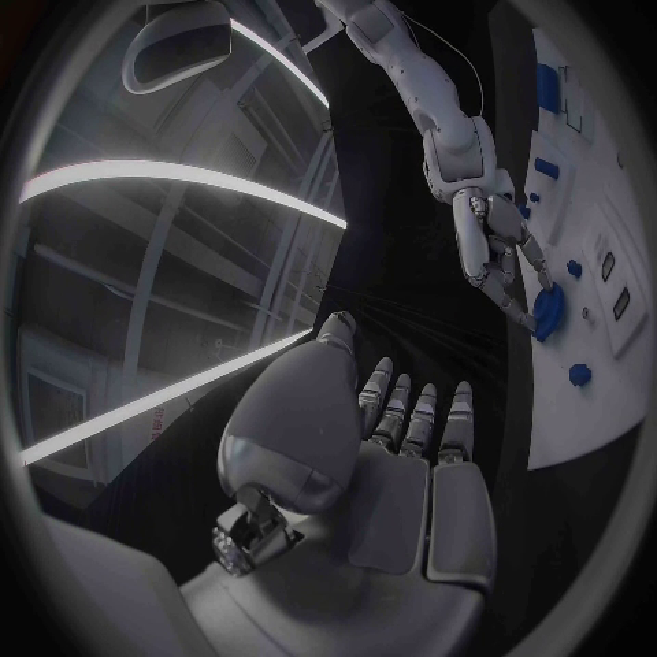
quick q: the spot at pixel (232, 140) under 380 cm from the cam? Yes
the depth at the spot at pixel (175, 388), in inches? 47.8 in
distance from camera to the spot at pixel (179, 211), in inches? 61.5 in
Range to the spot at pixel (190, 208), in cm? 166.7 cm
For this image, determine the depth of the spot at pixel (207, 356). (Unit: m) 2.200 m
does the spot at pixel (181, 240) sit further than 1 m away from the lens Yes
